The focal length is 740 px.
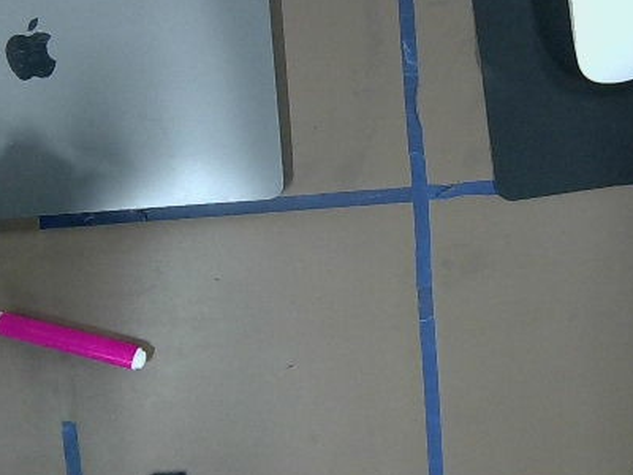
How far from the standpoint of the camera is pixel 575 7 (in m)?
0.43

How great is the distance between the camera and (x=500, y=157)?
47.2 centimetres

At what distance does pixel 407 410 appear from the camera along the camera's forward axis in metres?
0.50

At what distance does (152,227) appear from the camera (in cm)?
49.0

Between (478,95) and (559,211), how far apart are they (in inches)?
3.65

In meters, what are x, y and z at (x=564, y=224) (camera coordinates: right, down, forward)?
(0.163, -0.009, 0.478)

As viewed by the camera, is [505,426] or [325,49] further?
[505,426]

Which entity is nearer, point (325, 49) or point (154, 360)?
point (325, 49)

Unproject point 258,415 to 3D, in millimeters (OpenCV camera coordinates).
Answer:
(-39, 121, 505)

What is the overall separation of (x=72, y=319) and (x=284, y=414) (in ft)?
0.51

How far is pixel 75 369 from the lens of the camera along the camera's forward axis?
50.7 cm

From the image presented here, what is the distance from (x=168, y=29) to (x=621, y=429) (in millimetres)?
400

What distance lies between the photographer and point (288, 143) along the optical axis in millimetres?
477

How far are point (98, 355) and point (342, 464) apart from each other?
179 mm

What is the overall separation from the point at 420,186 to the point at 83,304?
0.779ft

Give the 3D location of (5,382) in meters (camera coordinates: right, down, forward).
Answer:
(-0.210, 0.098, 0.510)

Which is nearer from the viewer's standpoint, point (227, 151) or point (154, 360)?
point (227, 151)

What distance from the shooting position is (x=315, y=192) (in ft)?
1.58

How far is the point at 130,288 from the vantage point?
0.50 meters

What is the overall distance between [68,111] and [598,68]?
33.4 centimetres

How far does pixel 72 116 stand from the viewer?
47.6 centimetres
